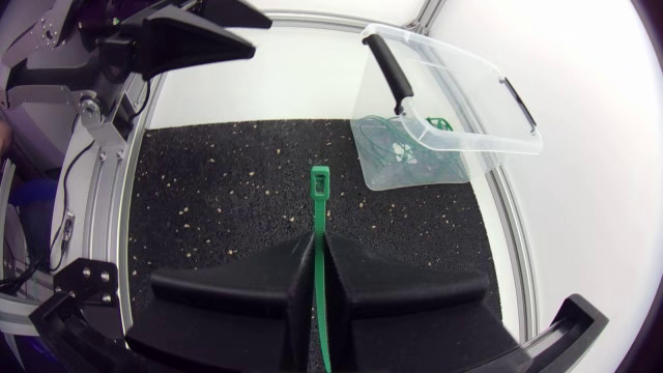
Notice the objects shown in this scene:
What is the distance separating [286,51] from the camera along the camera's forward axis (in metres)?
0.48

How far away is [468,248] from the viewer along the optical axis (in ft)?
1.10

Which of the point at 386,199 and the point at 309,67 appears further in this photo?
the point at 309,67

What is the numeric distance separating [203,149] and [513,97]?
1.698 ft

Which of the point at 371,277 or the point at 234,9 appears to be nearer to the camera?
the point at 371,277

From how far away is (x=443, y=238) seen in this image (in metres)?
0.34

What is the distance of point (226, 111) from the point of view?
37.0 centimetres

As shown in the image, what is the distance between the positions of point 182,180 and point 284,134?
6.72 inches

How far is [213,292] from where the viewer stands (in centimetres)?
3.6

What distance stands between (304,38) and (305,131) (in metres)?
0.31

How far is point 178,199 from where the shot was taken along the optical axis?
0.28 m

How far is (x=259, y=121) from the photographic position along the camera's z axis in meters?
0.36

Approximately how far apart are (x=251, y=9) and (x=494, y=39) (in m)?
0.54

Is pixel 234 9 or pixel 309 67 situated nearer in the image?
pixel 234 9

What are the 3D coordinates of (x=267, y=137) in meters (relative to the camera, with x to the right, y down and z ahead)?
(-0.083, -0.058, 0.353)

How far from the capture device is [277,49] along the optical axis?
478 mm

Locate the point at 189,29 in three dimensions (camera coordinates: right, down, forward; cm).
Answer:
(-8.6, -9.4, 11.3)

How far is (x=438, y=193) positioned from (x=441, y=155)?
0.12 meters

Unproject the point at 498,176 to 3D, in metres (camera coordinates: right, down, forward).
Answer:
(0.383, 0.004, 0.406)

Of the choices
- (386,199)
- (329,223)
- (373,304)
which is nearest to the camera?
(373,304)

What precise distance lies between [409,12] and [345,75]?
0.37m

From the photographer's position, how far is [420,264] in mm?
309

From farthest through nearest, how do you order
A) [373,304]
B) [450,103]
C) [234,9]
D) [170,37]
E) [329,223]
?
[450,103] → [329,223] → [234,9] → [170,37] → [373,304]
